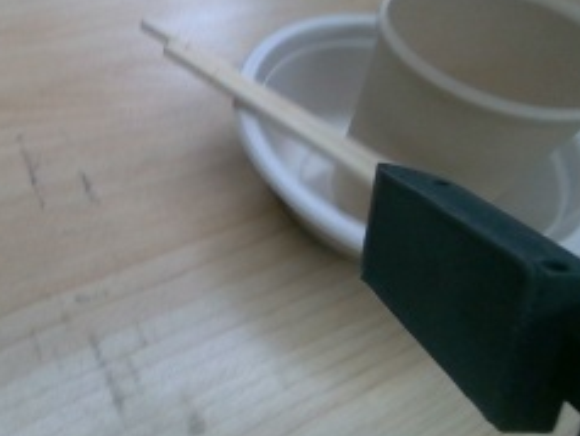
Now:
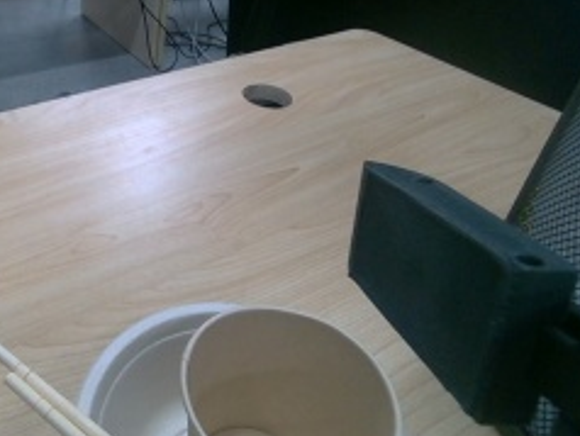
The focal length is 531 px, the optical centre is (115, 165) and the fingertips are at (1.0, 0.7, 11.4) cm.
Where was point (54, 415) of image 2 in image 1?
[220, 77]
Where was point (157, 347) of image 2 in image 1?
[310, 52]
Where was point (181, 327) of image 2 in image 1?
[334, 36]
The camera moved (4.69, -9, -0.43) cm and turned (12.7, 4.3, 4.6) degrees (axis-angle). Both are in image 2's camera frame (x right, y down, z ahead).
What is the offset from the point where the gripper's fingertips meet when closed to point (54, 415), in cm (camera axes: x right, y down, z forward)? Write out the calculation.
Match in image 1: (220, 77)
Lens distortion: small
With the camera's turn undone = (220, 77) rotated by (-12.7, -4.3, -4.6) degrees = (175, 189)
Shift in y = 189 − 415 = -226 px
Pixels from centre = 189 − 165 = 24 px
Depth = (focal length × move down − pixels from centre × move ahead) ÷ shift = (531 × (-9) − 24 × (-0.43)) ÷ (-226) = (-4779 − (-10.32)) ÷ (-226) = -4768.68 ÷ (-226) = 21.1 cm
Right of the camera = (x − centre x) × depth ÷ focal length = (54 − 115) × 21.1 ÷ 531 = -2.4 cm
Down from the camera = (y − centre y) × depth ÷ focal length = (415 − 165) × 21.1 ÷ 531 = 9.9 cm
From the fingertips = (right, down, depth) − fingertips = (-2.4, 9.9, 21.1) − (1.0, 0.7, 11.4) = (-3.4, 9.2, 9.7) cm
If I closed now, would that point be between the fingertips? no
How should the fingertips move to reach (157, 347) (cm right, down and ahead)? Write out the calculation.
Match in image 1: (310, 52)
Lens distortion: small
With the camera's turn undone = (310, 52) rotated by (-12.7, -4.3, -4.6) degrees = (257, 160)
Shift in y = 160 − 347 = -187 px
Pixels from centre = 160 − 165 = -5 px
Depth = (focal length × move down − pixels from centre × move ahead) ÷ shift = (531 × (-9) − (-5) × (-0.43)) ÷ (-187) = (-4779 − 2.15) ÷ (-187) = -4781.15 ÷ (-187) = 25.6 cm
Right of the camera = (x − centre x) × depth ÷ focal length = (157 − 115) × 25.6 ÷ 531 = 2.0 cm
Down from the camera = (y − centre y) × depth ÷ focal length = (347 − 165) × 25.6 ÷ 531 = 8.8 cm
From the fingertips = (right, down, depth) − fingertips = (2.0, 8.8, 25.6) − (1.0, 0.7, 11.4) = (1.0, 8.1, 14.2) cm
If I closed now, would that point be between the fingertips? no
